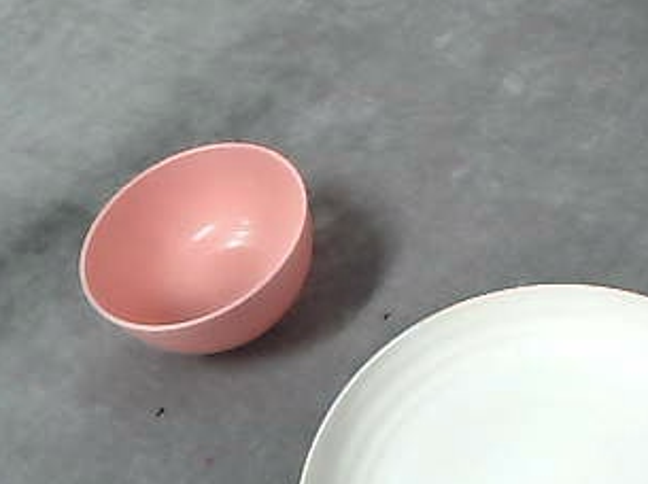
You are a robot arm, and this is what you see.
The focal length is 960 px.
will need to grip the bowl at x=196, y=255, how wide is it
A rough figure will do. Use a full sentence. The physical width of the bowl at x=196, y=255 comes out to 0.12 m.
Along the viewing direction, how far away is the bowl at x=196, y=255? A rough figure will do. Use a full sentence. As far as I can tell, the bowl at x=196, y=255 is 0.53 m from the camera.
